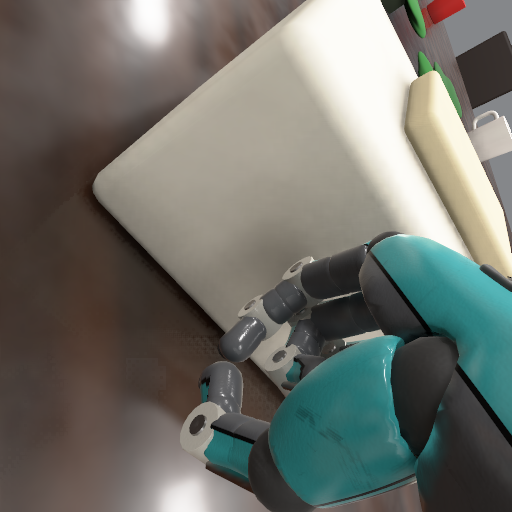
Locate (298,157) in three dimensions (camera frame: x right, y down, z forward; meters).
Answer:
(0.013, -0.030, 0.123)

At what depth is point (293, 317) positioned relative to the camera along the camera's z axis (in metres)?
0.115

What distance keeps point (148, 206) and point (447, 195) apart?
0.369 feet

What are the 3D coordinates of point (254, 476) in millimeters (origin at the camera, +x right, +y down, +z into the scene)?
(0, 37, 69)

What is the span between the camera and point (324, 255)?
145mm

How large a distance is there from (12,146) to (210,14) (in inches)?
7.60

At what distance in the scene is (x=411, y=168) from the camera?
137mm

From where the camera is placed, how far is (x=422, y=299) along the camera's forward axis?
0.211ft

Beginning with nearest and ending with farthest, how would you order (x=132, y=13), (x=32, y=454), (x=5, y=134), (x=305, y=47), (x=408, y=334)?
(x=408, y=334)
(x=305, y=47)
(x=32, y=454)
(x=5, y=134)
(x=132, y=13)

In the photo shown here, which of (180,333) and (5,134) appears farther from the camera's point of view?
(180,333)

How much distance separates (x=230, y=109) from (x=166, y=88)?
0.403 feet

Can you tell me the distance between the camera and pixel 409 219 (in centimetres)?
12.7

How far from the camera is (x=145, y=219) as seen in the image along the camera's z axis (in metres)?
0.162

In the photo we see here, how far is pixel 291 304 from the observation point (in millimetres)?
111

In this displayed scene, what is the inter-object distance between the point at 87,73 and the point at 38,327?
0.385 feet

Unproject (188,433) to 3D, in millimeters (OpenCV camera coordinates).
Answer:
(-14, 38, 88)

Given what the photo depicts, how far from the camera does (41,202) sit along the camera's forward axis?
15.1 centimetres

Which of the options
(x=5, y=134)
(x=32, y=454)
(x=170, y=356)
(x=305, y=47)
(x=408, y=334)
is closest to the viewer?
(x=408, y=334)

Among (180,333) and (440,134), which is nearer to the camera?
(440,134)

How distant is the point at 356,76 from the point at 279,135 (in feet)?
0.093

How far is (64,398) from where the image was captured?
137 mm

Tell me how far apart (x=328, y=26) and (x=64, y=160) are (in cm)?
11.2

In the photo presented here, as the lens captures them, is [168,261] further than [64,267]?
Yes
